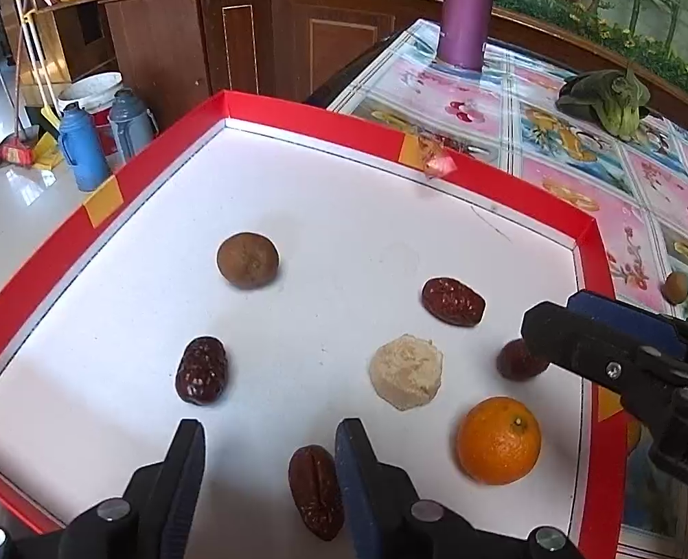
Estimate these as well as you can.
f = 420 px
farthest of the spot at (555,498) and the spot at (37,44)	the spot at (37,44)
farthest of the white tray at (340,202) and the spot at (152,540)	the white tray at (340,202)
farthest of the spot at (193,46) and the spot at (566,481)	the spot at (193,46)
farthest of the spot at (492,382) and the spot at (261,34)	the spot at (261,34)
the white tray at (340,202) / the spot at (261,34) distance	135.3cm
